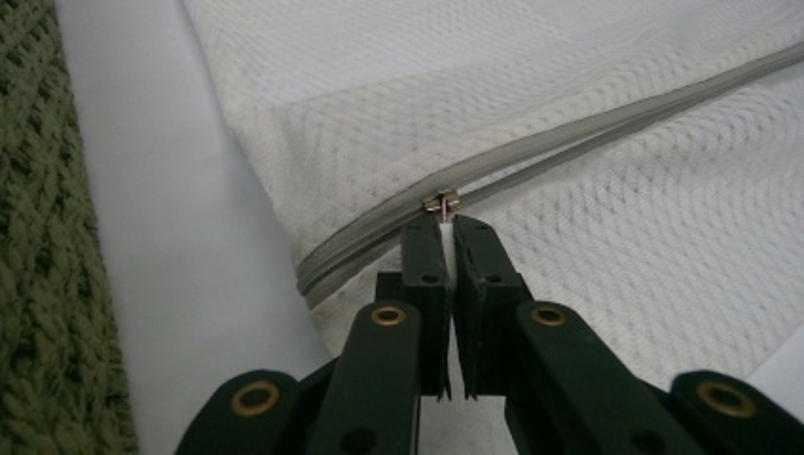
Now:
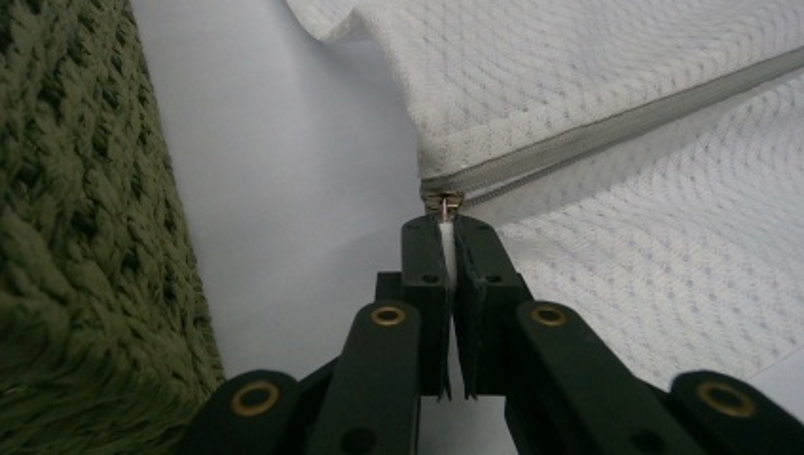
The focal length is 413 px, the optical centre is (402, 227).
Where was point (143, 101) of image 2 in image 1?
[66, 159]
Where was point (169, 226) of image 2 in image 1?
[85, 296]
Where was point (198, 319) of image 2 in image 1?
[112, 397]
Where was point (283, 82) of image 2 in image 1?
[221, 134]
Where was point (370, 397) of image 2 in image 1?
on the gripper
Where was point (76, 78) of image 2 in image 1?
out of view
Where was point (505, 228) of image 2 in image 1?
hidden
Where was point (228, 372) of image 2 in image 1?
[145, 451]
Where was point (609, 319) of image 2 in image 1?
hidden
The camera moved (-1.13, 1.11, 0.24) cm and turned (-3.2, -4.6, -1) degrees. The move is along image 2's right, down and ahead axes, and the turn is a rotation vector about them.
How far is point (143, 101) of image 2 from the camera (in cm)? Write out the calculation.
Match in image 1: (66, 159)
Lens distortion: small
Without the rotation = (66, 159) rotated by (3.2, 4.6, 1) degrees = (116, 134)
Shift in y = 134 - 101 = 33 px
Pixels from centre = 134 - 227 = -93 px
Depth = (focal length * move down - pixels from centre * move ahead) / shift = (413 * 1.11 - (-93) * 0.24) / 33 = (458.43 - (-22.32)) / 33 = 480.75 / 33 = 14.6 cm
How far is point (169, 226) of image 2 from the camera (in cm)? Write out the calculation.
Match in image 1: (85, 296)
Lens distortion: small
Without the rotation = (85, 296) rotated by (3.2, 4.6, 1) degrees = (136, 264)
Shift in y = 264 - 226 = 38 px
Pixels from centre = 264 - 227 = 37 px
Depth = (focal length * move down - pixels from centre * move ahead) / shift = (413 * 1.11 - 37 * 0.24) / 38 = (458.43 - 8.88) / 38 = 449.55 / 38 = 11.8 cm
